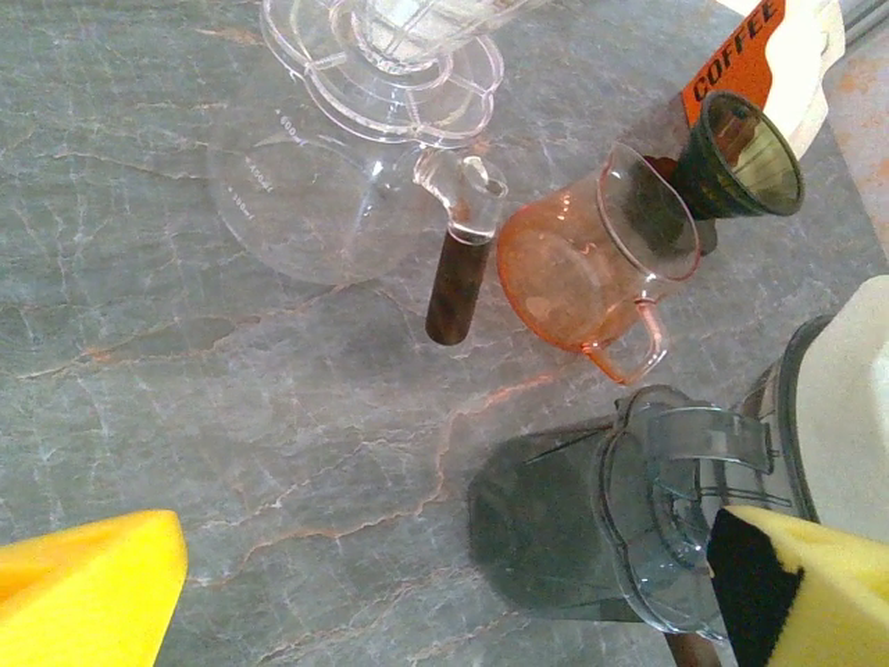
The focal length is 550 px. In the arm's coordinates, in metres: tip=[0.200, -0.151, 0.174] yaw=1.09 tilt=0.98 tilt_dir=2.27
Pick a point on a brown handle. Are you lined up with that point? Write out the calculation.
Brown handle: at (459, 285)
Spot straight below the gripper: (254, 564)
Gap right in the image ≈ 0.061 m
Gap up in the image ≈ 0.113 m
Image right, in the arm's axes = (cos(yaw), sin(yaw)) = (cos(1.09), sin(1.09)) = (0.462, 0.887)
Image up, in the arm's axes = (-sin(yaw), cos(yaw)) = (-0.887, 0.462)
Move = gap right × image right + gap up × image up = 0.061 × (0.462, 0.887) + 0.113 × (-0.887, 0.462) = (-0.072, 0.106) m
New position = tip + move = (0.200, -0.151) + (-0.072, 0.106) = (0.128, -0.045) m
Distance to move = √((-0.072)² + 0.106²) = 0.128 m
Lined up (within 0.02 m)? 0.128 ≥ 0.02, so no
